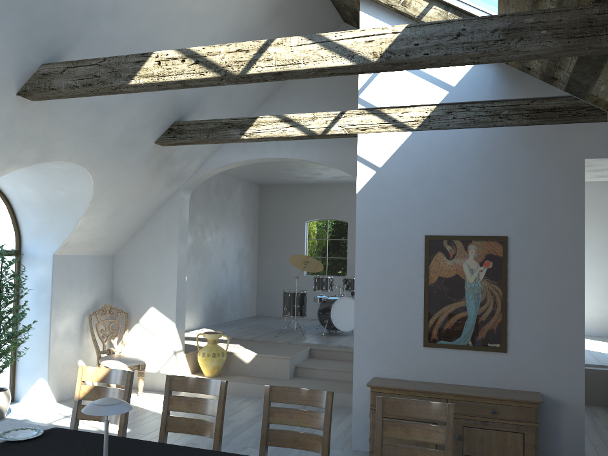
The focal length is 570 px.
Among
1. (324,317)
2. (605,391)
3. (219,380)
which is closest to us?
(219,380)

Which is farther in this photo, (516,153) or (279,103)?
(279,103)

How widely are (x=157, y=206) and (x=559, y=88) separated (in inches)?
200

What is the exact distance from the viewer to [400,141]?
5555mm

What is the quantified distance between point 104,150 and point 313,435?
3.80 meters

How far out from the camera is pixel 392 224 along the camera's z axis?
218 inches

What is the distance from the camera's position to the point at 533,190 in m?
5.15

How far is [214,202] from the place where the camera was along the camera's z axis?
10.9 metres

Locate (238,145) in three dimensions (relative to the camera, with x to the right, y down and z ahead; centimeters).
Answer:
(-86, -108, 750)

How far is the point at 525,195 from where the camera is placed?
5.17m

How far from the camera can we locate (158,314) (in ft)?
25.4

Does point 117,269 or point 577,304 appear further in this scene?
point 117,269

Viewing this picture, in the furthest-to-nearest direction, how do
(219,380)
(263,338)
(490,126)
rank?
1. (263,338)
2. (490,126)
3. (219,380)

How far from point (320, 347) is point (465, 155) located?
14.5 ft

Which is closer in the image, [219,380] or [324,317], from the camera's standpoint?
[219,380]

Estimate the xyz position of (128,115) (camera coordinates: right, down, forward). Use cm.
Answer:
(-177, -113, 574)

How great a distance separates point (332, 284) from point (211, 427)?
6353mm

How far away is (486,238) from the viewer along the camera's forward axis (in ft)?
17.2

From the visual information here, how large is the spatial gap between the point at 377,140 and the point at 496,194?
1239 mm

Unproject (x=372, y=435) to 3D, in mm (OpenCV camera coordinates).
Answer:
(618, 1870, 5148)

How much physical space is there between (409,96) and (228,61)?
2.20 meters

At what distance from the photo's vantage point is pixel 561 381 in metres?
5.00

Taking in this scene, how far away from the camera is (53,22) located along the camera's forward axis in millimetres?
4271
